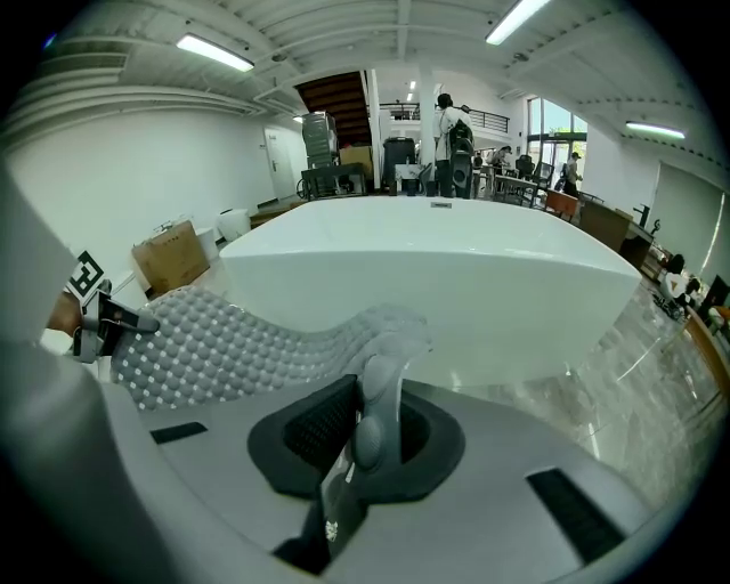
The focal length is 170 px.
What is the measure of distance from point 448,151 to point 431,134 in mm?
906

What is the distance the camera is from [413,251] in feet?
0.91

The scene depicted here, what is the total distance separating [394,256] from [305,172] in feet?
9.47

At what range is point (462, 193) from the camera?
6.089 feet

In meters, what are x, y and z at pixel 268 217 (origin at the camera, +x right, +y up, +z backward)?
(-1.859, 1.267, -2.939)

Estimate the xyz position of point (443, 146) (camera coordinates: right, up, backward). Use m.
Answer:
(0.944, 1.638, -1.623)

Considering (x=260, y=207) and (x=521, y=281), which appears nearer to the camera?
(x=521, y=281)

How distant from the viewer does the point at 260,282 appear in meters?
0.37

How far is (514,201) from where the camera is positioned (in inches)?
93.77

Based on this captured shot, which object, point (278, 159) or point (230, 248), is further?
point (278, 159)

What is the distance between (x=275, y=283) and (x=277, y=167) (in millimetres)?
4750

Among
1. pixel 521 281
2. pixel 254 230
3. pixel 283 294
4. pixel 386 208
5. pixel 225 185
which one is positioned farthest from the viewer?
pixel 225 185

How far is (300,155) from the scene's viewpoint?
4114 mm

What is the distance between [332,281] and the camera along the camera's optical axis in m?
0.34

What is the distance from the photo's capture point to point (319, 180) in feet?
9.05

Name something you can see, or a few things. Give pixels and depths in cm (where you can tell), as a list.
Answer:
- mat [217,338]
- tub [445,267]: 28.0 cm

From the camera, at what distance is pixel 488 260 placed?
0.26 meters

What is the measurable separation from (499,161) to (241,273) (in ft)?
18.14
